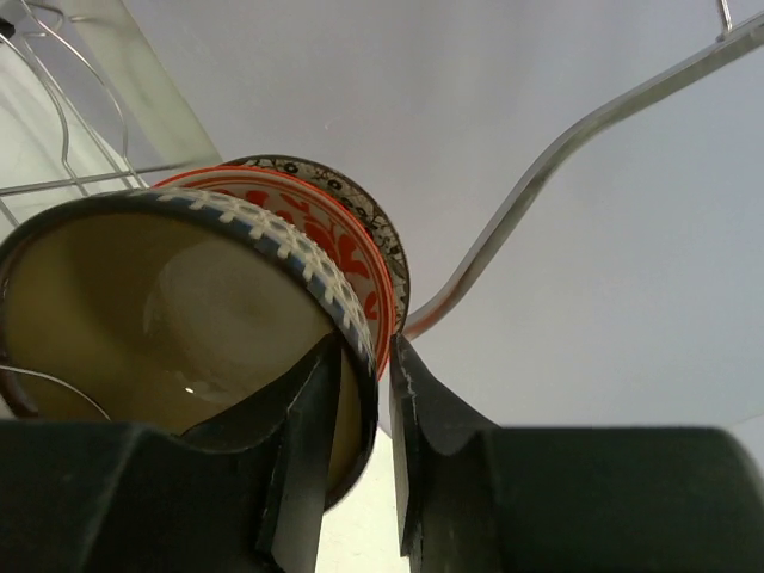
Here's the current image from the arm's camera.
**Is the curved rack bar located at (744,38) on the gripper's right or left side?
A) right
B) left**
A)

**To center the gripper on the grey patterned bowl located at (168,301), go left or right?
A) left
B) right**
A)

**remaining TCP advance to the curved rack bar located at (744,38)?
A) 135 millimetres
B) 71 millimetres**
A)

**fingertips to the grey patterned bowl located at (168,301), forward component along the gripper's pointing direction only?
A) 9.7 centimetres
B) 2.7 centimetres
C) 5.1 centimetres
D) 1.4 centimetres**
D)

